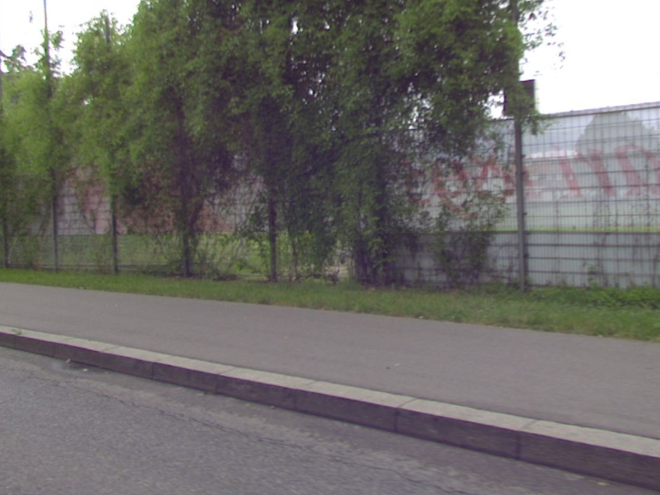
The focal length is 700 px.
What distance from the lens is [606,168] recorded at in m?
9.93

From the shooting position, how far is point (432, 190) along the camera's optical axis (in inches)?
457

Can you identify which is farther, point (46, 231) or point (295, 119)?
point (46, 231)

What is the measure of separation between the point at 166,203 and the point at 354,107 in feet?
16.2

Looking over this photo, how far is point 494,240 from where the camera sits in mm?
10985

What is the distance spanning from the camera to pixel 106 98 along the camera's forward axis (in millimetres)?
16172

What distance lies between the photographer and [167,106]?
586 inches

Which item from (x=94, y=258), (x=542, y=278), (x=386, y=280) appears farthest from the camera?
(x=94, y=258)

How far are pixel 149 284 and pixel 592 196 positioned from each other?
9307 millimetres

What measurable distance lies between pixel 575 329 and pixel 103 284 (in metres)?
10.9

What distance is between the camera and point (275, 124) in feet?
42.3

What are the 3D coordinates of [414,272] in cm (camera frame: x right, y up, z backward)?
(142, -41, -1190)

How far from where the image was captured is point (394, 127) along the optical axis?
10761 mm

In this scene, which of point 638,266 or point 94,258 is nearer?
point 638,266

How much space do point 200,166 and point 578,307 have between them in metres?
8.27

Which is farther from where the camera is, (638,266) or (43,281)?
(43,281)

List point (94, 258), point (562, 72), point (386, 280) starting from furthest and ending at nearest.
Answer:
point (94, 258) → point (386, 280) → point (562, 72)

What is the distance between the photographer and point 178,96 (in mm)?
14434

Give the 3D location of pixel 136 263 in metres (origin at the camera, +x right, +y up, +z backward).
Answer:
(-4.55, -0.36, -16.51)

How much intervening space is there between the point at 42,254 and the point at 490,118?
13124 mm

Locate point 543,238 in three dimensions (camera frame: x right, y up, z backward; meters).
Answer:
(3.17, 0.14, -10.54)

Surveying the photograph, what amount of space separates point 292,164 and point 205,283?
11.3 feet

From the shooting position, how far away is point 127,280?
642 inches
